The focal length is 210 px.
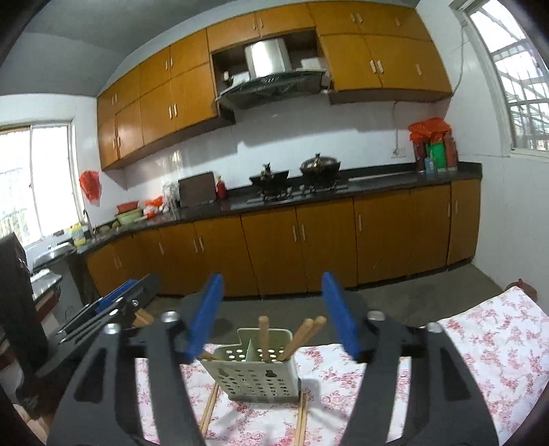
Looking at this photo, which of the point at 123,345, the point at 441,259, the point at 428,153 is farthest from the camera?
the point at 428,153

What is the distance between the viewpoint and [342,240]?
4.477 ft

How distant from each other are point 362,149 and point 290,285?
132.0 centimetres

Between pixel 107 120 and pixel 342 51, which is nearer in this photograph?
pixel 342 51

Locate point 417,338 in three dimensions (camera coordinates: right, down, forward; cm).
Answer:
(5.9, 4.7, 6.2)

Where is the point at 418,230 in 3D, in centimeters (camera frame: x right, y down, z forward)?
(103.9, 4.4, 124.4)

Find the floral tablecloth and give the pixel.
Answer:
[480, 339]

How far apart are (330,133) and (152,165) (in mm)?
1949

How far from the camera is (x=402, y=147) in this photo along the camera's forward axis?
159.8cm

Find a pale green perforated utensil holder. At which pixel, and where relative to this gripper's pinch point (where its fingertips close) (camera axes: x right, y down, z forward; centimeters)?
[255, 370], offset (-2.4, 15.7, 10.0)

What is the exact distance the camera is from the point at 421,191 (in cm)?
117.3

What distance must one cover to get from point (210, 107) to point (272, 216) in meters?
1.003

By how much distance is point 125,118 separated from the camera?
156.7 centimetres

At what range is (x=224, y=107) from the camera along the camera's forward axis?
156.2cm

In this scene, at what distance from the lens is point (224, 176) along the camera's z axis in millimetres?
1963

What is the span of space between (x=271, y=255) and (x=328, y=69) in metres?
1.492

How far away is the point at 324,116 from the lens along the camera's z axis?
65.48 inches

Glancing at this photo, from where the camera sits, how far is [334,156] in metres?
1.744

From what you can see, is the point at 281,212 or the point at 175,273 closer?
the point at 281,212
